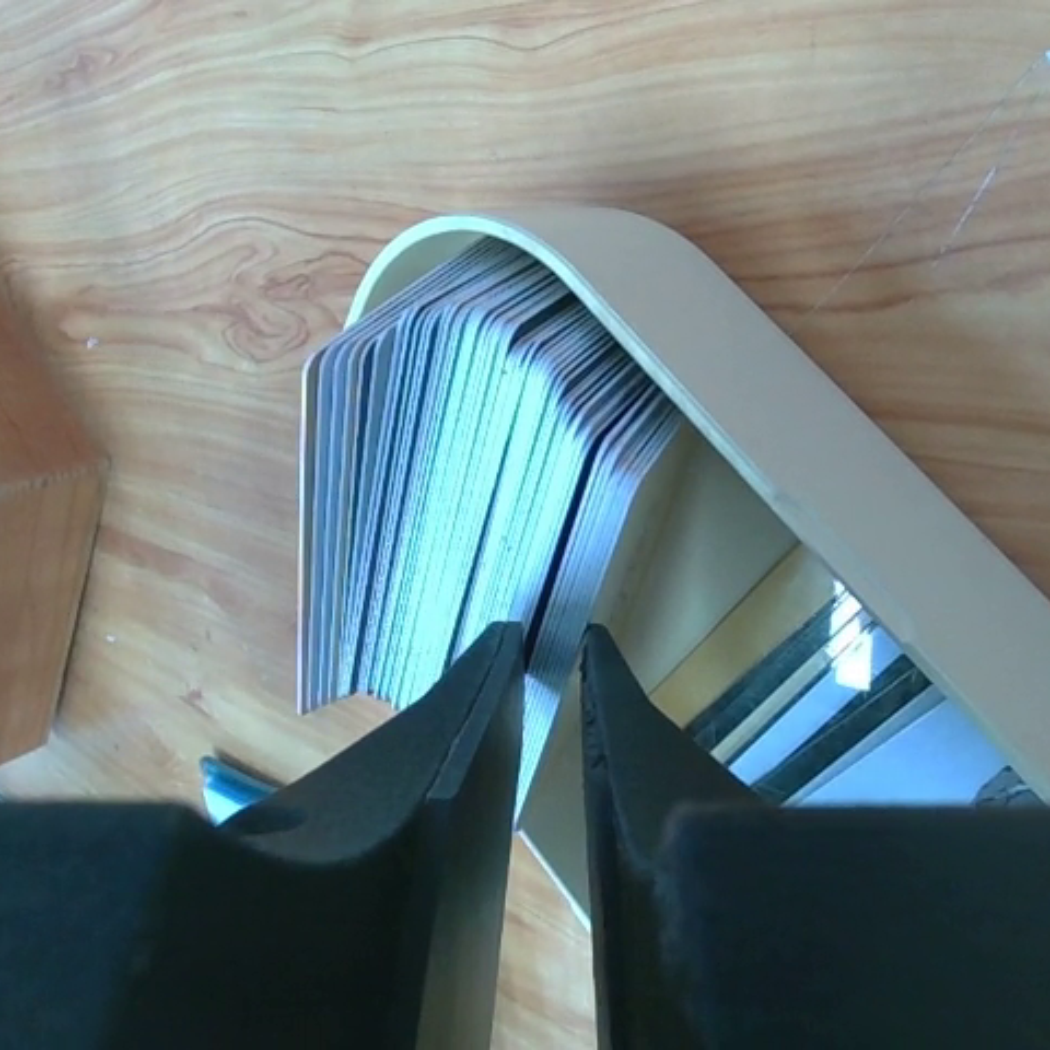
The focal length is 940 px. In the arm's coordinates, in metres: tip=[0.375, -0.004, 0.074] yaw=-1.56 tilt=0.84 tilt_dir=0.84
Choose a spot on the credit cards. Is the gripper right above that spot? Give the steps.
Credit cards: pixel (434, 484)
Spot straight below the gripper: (710, 557)
Offset right in the picture ≈ -0.017 m
Offset up in the picture ≈ 0.025 m
Picture right, in the arm's axes = (cos(yaw), sin(yaw)) = (cos(-1.56), sin(-1.56)) = (0.011, -1.000)
Picture up, in the arm's axes = (-sin(yaw), cos(yaw)) = (1.000, 0.011)
Move = offset right × picture right + offset up × picture up = -0.017 × (0.011, -1.000) + 0.025 × (1.000, 0.011) = (0.025, 0.017) m
Goal = tip + move = (0.375, -0.004) + (0.025, 0.017) = (0.400, 0.013) m
Distance to move = √(0.025² + 0.017²) = 0.030 m
Lined up (within 0.02 m)? 0.030 ≥ 0.02, so no
